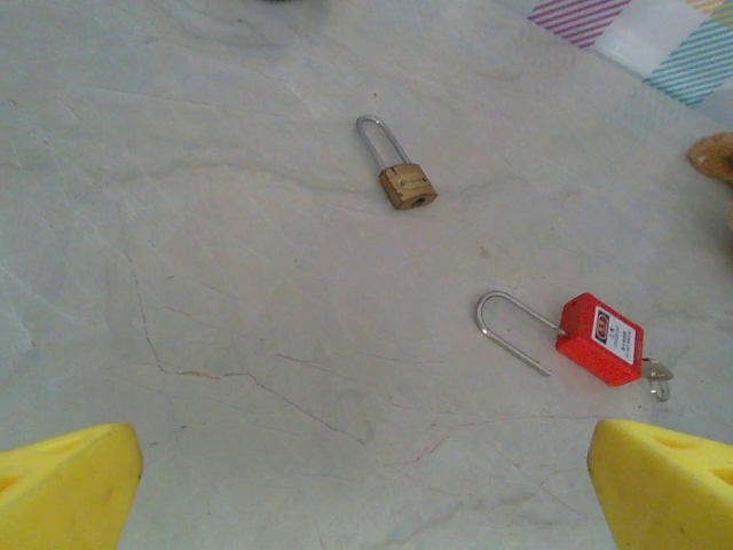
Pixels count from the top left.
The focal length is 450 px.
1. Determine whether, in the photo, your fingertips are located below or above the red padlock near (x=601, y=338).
The fingertips appear below the red padlock near (x=601, y=338) in the photo.
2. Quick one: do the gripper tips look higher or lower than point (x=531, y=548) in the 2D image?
The gripper tips are higher in the 2D image.
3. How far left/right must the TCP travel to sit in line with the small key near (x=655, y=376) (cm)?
The lateral offset of the small key near (x=655, y=376) from the gripper fingertips is 18.6 centimeters right.
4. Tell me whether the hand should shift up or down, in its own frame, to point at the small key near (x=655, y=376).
In the gripper's own frame, pointing straight at the small key near (x=655, y=376) requires the gripper to move down.
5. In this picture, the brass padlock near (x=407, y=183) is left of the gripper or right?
Horizontally, the brass padlock near (x=407, y=183) is offset from the gripper to the right.
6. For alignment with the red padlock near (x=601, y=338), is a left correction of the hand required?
No
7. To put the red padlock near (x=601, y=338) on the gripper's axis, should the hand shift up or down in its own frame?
For pointing at the red padlock near (x=601, y=338), the required vertical shift in the tool frame is down.
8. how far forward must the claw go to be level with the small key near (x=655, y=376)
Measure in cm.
Along the gripper's pointing direction, the small key near (x=655, y=376) lies ahead of the fingertips by 15.6 centimeters.
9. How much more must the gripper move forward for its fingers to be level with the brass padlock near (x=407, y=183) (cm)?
To be level with the brass padlock near (x=407, y=183), the gripper must still advance 20.3 centimeters.
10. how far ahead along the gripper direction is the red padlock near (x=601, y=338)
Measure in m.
The forward offset of the red padlock near (x=601, y=338) from the gripper's fingertips along the approach axis is 0.151 meters.
